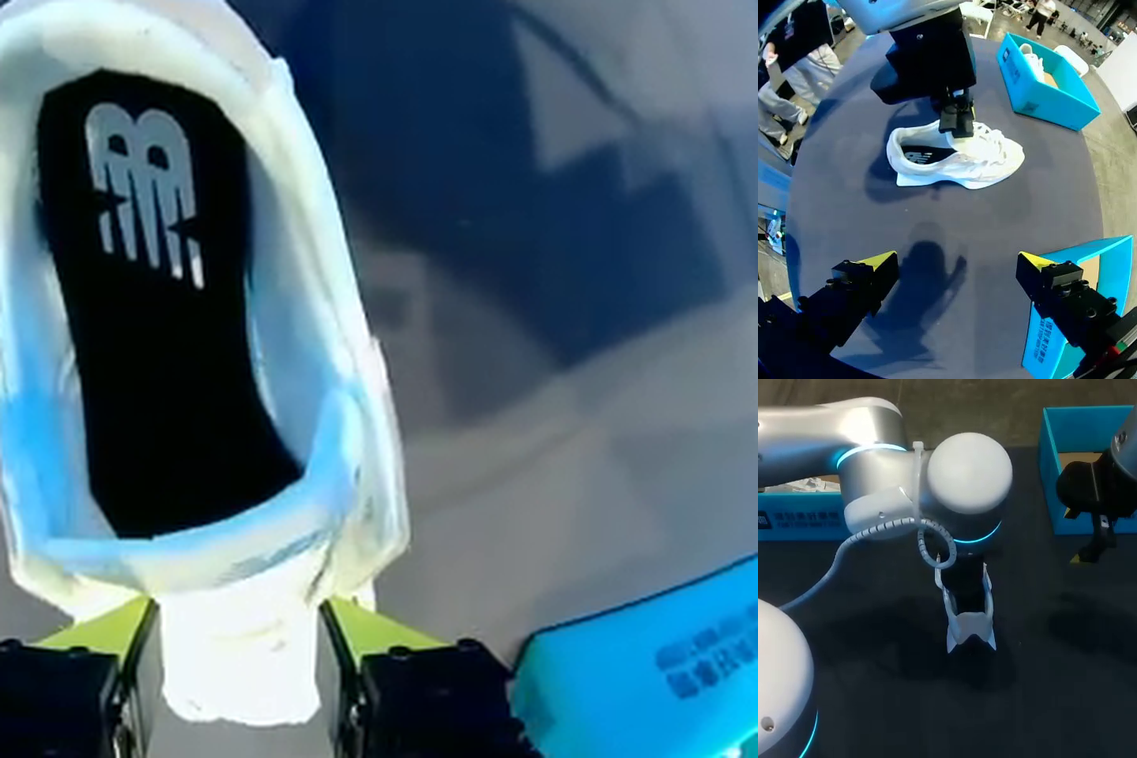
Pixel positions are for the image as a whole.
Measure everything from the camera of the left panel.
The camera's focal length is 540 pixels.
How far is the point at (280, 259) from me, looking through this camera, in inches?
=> 5.2 inches
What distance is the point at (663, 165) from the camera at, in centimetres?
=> 22.3 centimetres
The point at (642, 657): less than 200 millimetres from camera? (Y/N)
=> N
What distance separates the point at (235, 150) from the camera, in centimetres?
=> 13.5 centimetres
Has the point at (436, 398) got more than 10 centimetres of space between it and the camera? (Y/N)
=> Y
